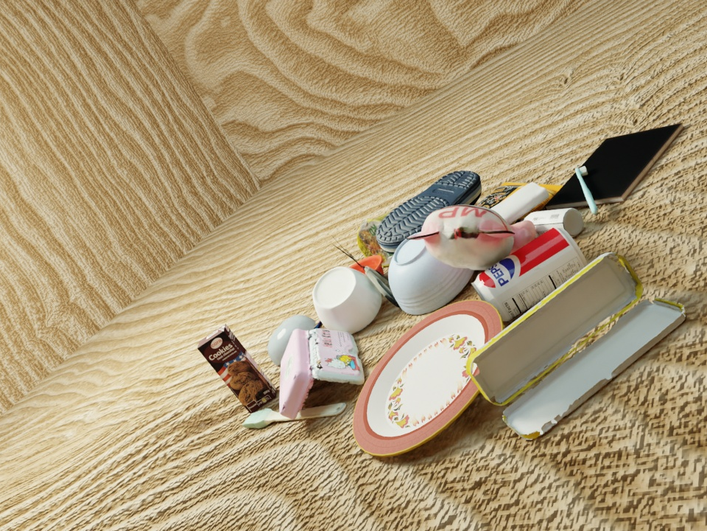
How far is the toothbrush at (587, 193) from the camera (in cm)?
101.7
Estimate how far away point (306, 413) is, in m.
0.982
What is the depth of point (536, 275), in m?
0.820
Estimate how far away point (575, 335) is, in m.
0.635
